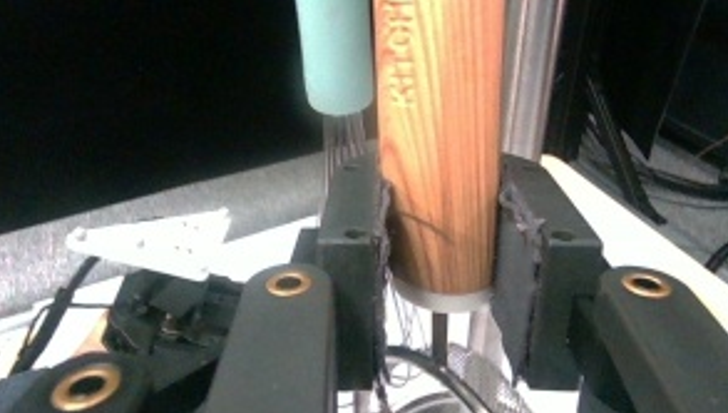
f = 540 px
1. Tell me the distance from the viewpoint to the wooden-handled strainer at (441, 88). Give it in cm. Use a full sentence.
The distance between the lens and the wooden-handled strainer at (441, 88) is 8.5 centimetres.
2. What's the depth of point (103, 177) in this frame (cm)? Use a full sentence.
Relative to the camera, point (103, 177) sits at a depth of 136.0 centimetres.
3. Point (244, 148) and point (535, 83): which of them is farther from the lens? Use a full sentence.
Between point (244, 148) and point (535, 83), the greater distance from the camera belongs to point (244, 148).
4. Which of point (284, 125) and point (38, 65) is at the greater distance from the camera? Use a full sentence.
When point (284, 125) and point (38, 65) are compared by camera distance, the farther is point (284, 125).
